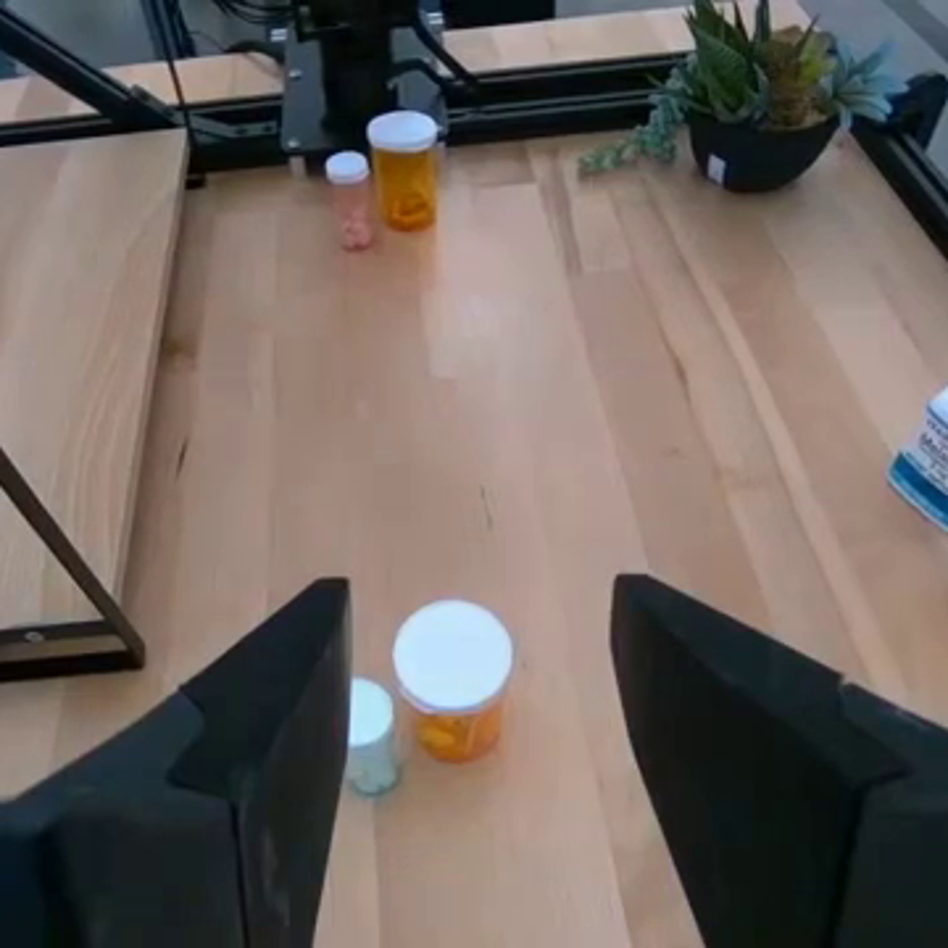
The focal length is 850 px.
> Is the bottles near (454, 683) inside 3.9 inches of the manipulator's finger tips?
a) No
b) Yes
a) No
